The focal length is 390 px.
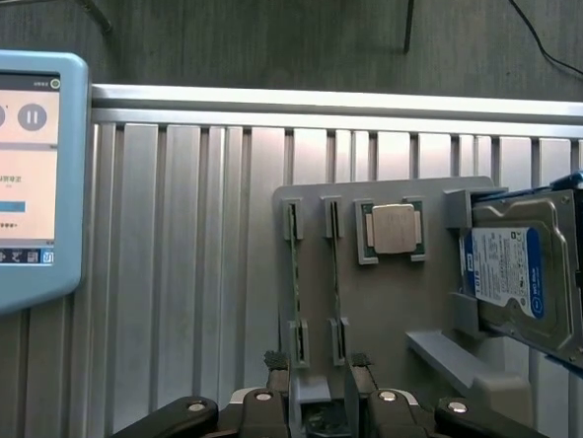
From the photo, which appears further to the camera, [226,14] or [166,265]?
[226,14]

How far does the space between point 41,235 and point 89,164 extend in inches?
2.98

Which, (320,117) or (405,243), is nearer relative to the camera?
(405,243)

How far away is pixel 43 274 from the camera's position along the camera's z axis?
0.329 meters

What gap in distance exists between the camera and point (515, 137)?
373 millimetres

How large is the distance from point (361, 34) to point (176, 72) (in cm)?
60.5

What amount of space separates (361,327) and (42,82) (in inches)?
13.97

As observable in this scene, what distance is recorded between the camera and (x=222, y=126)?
1.213ft

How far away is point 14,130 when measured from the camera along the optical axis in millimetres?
335

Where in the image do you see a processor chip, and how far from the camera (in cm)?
[394,228], 34.5 cm

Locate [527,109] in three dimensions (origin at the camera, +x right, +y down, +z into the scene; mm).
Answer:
(231, -107, 372)

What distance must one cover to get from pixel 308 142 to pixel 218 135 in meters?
0.085

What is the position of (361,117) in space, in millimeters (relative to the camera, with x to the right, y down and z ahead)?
(67, -97, 370)

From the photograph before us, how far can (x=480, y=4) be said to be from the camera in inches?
49.99

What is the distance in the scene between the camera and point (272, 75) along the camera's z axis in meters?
1.226

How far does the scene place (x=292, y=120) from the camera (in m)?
0.370

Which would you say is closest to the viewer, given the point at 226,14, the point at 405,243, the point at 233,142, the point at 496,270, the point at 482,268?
the point at 496,270

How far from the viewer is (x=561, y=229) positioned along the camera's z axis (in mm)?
221

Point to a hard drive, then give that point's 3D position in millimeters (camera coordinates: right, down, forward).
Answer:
[522, 274], at (157, 38, 258)
